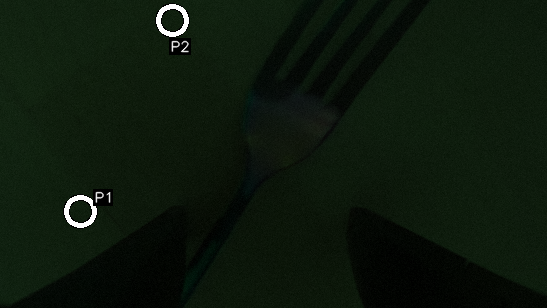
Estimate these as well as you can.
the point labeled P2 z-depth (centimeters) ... 9
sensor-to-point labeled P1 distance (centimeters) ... 10
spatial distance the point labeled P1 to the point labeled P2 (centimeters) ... 5
